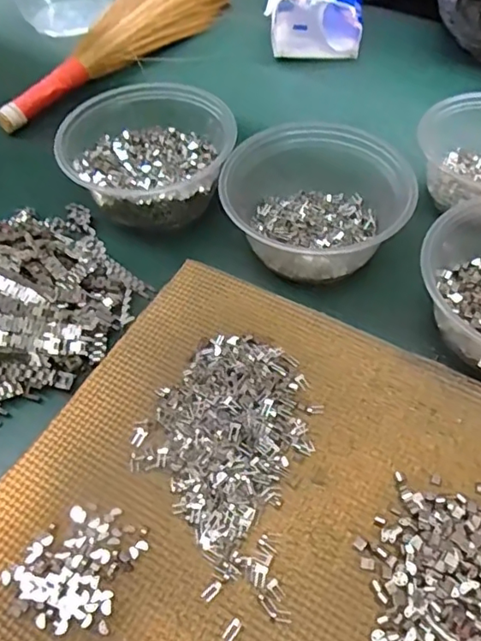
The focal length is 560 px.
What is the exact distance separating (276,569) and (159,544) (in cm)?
6.3

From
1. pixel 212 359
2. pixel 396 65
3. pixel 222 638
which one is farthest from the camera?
pixel 396 65

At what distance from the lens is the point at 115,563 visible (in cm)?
28.9

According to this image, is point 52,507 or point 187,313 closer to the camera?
point 52,507

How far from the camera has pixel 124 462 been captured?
12.76 inches

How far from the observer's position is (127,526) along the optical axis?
0.30m

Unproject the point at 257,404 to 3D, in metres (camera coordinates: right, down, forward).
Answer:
(0.010, 0.050, 0.334)

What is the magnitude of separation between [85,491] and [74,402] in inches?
2.37

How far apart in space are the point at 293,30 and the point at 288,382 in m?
0.39

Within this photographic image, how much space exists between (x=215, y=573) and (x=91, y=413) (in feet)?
0.40

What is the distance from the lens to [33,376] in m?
0.36

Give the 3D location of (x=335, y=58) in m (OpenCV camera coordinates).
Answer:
(0.100, -0.275, 0.585)

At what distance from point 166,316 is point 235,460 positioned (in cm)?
12.0

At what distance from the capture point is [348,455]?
1.063 feet

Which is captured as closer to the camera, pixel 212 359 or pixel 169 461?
pixel 169 461

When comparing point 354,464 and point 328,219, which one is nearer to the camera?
point 354,464

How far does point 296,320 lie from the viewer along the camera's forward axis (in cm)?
38.1

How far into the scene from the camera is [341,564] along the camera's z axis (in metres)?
0.29

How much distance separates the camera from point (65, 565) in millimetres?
288

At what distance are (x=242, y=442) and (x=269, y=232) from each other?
0.555 feet

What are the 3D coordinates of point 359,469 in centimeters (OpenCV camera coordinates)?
(6.8, 8.5, 31.8)

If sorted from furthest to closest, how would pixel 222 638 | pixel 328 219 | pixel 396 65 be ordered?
pixel 396 65
pixel 328 219
pixel 222 638

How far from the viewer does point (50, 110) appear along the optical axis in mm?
542
